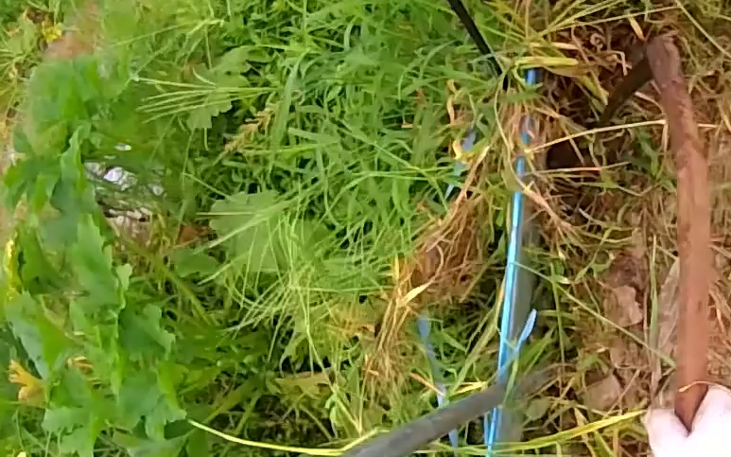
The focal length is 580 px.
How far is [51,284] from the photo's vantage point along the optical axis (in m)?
0.964

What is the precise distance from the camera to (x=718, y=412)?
11.87 inches

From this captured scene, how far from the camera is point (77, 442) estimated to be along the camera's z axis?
897 mm

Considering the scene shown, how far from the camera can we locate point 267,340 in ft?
3.869

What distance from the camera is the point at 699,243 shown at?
386 mm

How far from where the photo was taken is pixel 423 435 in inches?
18.10

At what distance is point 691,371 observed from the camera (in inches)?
13.20

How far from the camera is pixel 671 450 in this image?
0.306 m
